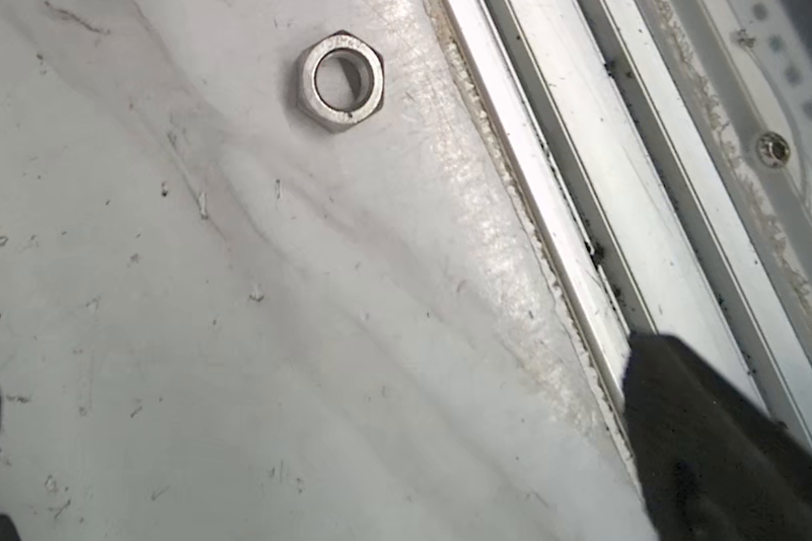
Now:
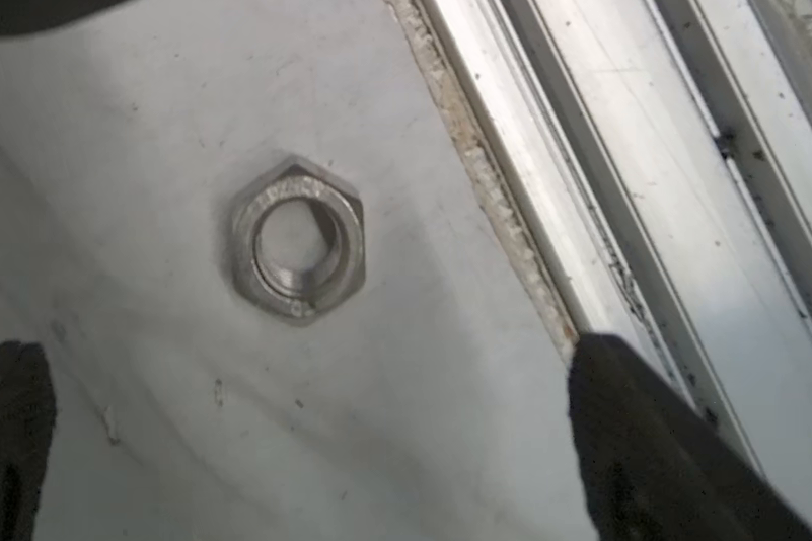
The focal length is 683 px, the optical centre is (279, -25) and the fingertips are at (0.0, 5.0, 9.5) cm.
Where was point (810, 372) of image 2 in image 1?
[659, 208]
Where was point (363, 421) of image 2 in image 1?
[373, 216]
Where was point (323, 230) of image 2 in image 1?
[353, 85]
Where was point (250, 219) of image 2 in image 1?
[308, 73]
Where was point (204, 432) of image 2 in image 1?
[266, 215]
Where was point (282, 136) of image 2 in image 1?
[328, 24]
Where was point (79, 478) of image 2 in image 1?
[179, 241]
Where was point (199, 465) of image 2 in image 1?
[261, 237]
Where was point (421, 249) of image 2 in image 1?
[414, 105]
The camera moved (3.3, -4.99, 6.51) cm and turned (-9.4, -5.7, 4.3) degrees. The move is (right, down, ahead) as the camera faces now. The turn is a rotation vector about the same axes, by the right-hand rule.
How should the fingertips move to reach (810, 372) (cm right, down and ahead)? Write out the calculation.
Same point in image 1: (659, 208)
Lens distortion: small
Without the rotation = (659, 208) rotated by (9.4, 5.7, -4.3) degrees = (749, 67)
Shift in y = 67 - 372 = -305 px
Pixels from centre = 67 - (-25) = 92 px
Depth = (focal length * move down - pixels from centre * move ahead) / shift = (683 * (-4.99) - 92 * 6.51) / (-305) = (-3408.17 - 598.92) / (-305) = -4007.09 / (-305) = 13.1 cm
Right of the camera ≈ 10.2 cm
Down from the camera ≈ 7.2 cm
Offset = (right, down, depth) - fingertips = (10.2, 7.2, 13.1) - (0.0, 5.0, 9.5) = (10.2, 2.2, 3.6) cm
If I closed now, would that point be between the fingertips? no
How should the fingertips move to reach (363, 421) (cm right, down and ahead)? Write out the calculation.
Same point in image 1: (373, 216)
Lens distortion: small
Without the rotation = (373, 216) rotated by (9.4, 5.7, -4.3) degrees = (451, 89)
Shift in y = 89 - 421 = -332 px
Pixels from centre = 89 - (-25) = 114 px
Depth = (focal length * move down - pixels from centre * move ahead) / shift = (683 * (-4.99) - 114 * 6.51) / (-332) = (-3408.17 - 742.14) / (-332) = -4150.31 / (-332) = 12.5 cm
Right of the camera ≈ 1.5 cm
Down from the camera ≈ 7.7 cm
Offset = (right, down, depth) - fingertips = (1.5, 7.7, 12.5) - (0.0, 5.0, 9.5) = (1.5, 2.7, 3.0) cm
If I closed now, would that point be between the fingertips? no
